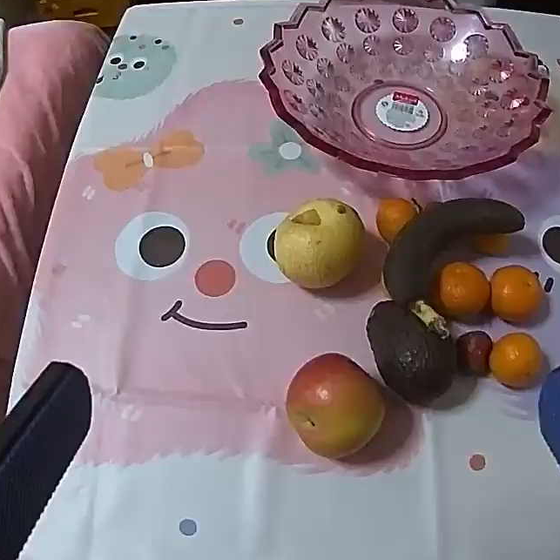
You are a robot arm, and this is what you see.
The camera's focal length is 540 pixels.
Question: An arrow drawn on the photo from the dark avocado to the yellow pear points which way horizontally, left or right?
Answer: Left.

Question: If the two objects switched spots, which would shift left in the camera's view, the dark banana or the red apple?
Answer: The dark banana.

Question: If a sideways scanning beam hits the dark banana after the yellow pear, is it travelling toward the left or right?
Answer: Right.

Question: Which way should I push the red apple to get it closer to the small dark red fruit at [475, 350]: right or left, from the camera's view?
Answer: Right.

